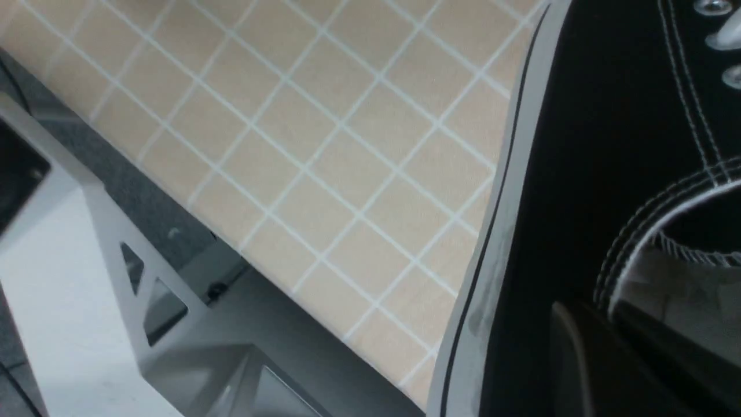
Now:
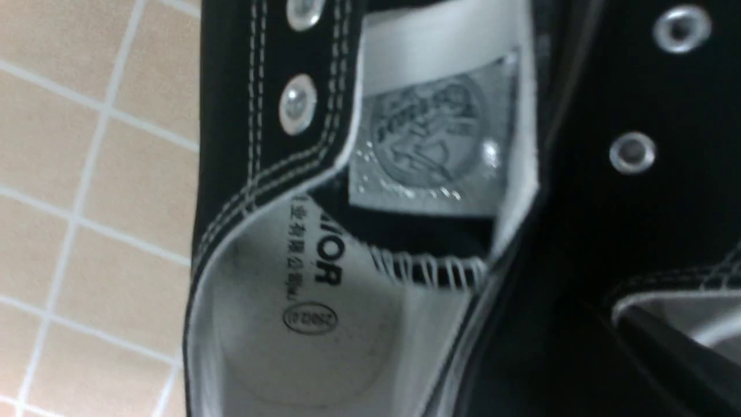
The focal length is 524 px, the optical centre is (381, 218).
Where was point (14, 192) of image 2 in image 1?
[498, 85]
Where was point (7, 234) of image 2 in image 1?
[483, 107]
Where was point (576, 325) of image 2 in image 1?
on the gripper
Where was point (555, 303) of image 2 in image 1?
on the gripper
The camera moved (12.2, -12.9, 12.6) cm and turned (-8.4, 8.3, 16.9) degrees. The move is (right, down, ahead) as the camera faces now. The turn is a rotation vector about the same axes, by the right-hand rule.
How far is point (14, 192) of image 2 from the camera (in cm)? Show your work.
Same point in image 1: (498, 85)
Lens distortion: small
With the camera's turn undone = (498, 85) rotated by (8.4, -8.3, -16.9) degrees = (369, -15)
Disparity in x = 369 − 14 = 355 px
Pixels from centre = 369 − 381 = -12 px
Depth = (focal length × move right − pixels from centre × move ahead) / disparity = (524 × 12.2 − (-12) × 12.6) / 355 = (6392.8 − (-151.2)) / 355 = 6544 / 355 = 18.4 cm
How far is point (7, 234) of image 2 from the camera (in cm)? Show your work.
Same point in image 1: (483, 107)
Lens distortion: small
With the camera's turn undone = (483, 107) rotated by (8.4, -8.3, -16.9) degrees = (361, 12)
Disparity in x = 361 − 7 = 354 px
Pixels from centre = 361 − 381 = -20 px
Depth = (focal length × move right − pixels from centre × move ahead) / disparity = (524 × 12.2 − (-20) × 12.6) / 354 = (6392.8 − (-252)) / 354 = 6644.8 / 354 = 18.8 cm
